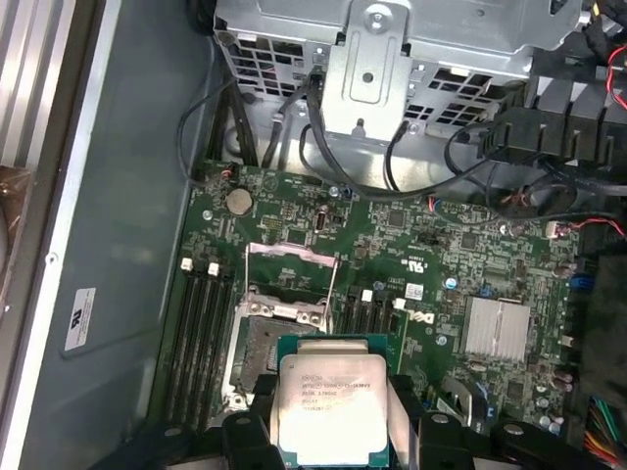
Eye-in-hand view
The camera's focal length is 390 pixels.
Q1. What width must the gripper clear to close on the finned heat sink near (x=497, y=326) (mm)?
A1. About 47 mm.

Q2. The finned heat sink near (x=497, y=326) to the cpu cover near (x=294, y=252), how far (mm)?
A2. It comes to 161 mm.

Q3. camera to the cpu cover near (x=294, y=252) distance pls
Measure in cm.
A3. Roughly 30.2 cm from the viewpoint.

